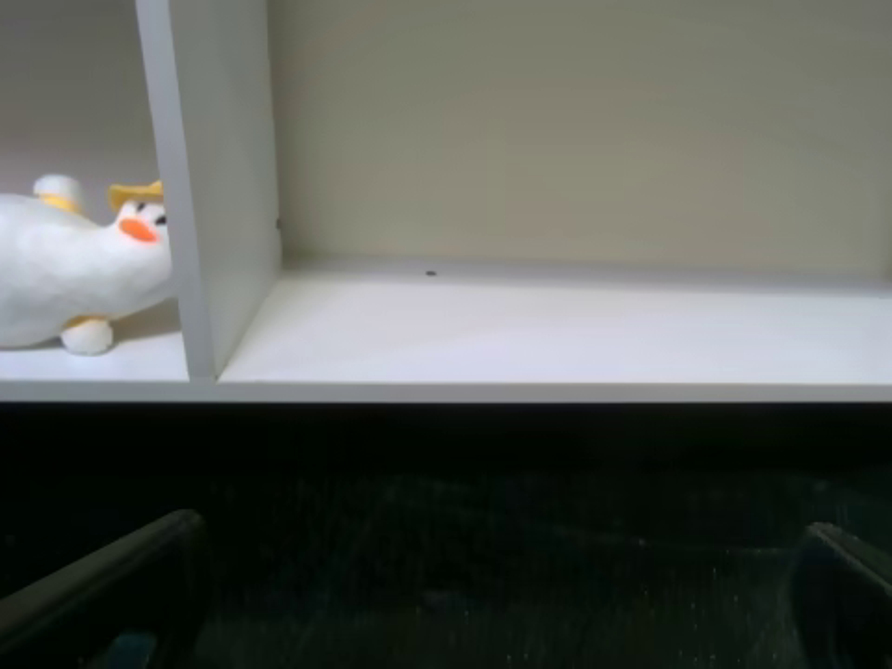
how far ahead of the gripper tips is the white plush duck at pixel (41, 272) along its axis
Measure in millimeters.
The white plush duck at pixel (41, 272): 194 mm.
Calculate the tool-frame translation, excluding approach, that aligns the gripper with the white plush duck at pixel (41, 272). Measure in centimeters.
It's 22.6 cm to the left and 3.5 cm down.
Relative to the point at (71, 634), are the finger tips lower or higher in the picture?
The finger tips are higher in the picture.
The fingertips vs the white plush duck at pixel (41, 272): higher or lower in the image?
In the image, the fingertips appear lower than the white plush duck at pixel (41, 272).
